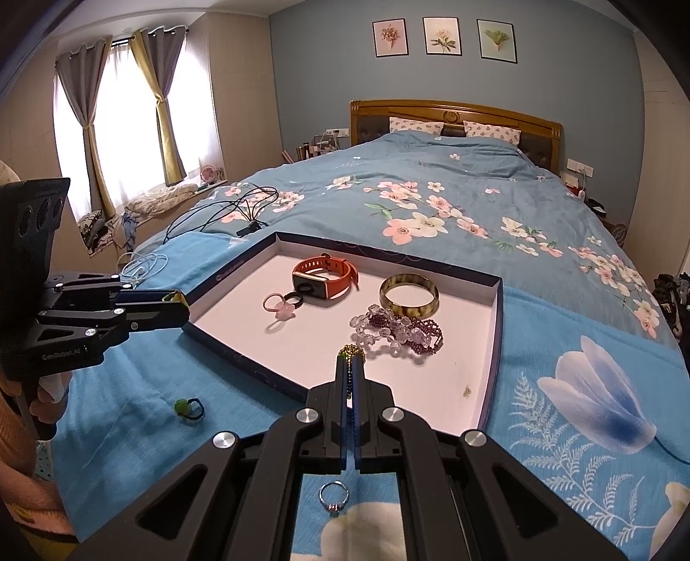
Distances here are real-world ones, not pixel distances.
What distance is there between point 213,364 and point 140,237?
211.3 centimetres

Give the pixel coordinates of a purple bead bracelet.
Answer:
[397, 330]

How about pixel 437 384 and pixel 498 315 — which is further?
pixel 498 315

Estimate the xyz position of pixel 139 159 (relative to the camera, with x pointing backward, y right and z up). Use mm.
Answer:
(-1608, -1894, 1271)

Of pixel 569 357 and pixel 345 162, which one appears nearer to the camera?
pixel 569 357

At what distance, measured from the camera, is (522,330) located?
21.9 cm

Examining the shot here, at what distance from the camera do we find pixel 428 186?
796 mm

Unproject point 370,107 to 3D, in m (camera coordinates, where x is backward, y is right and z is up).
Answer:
(-1.874, 0.210, 1.673)

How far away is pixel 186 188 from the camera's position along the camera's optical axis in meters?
1.862

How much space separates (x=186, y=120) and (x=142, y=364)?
270.5 cm

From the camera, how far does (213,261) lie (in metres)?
0.356

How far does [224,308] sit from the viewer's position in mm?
284

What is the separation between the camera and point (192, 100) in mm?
1691

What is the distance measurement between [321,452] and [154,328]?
0.137 meters

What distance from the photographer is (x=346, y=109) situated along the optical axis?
2.036m

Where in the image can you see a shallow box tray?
(495, 328)

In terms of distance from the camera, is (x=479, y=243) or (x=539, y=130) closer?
(x=479, y=243)

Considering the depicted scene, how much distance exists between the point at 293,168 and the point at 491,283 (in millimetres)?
1245

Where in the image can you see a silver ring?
(333, 496)

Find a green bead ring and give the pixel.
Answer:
(187,408)

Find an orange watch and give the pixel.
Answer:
[325, 274]

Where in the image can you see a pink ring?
(280, 308)

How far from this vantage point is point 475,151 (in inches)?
54.54
